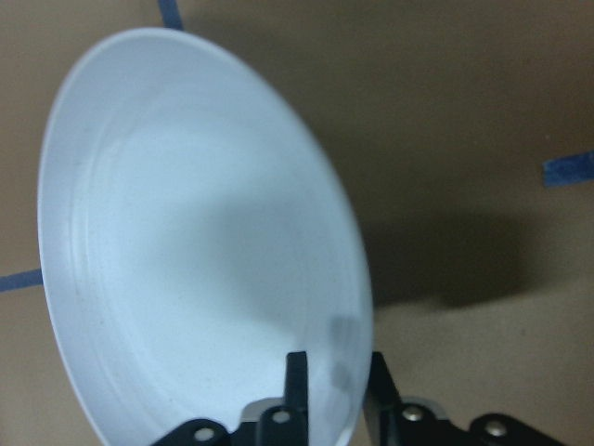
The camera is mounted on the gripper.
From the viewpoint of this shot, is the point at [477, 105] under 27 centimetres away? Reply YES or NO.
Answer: YES.
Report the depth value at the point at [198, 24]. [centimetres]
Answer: 20.0 centimetres.
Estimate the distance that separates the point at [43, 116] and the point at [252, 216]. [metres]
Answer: 0.146 metres.
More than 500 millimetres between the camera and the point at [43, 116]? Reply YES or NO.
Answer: NO.
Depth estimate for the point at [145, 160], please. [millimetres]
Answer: 208 millimetres.
